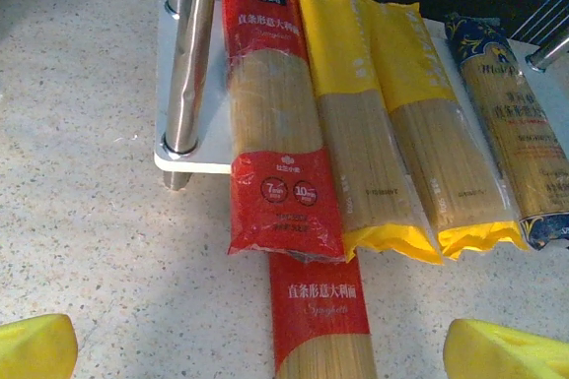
Increasing the gripper's distance from the red pack at pixel 278,130 requires a lateral move to the left.
To reach the shiny shelf leg at pixel 192,61, the red pack at pixel 278,130 would have to move horizontally in the image, toward the left.
best vertical move in the frame to get closer to the shiny shelf leg at pixel 192,61: up
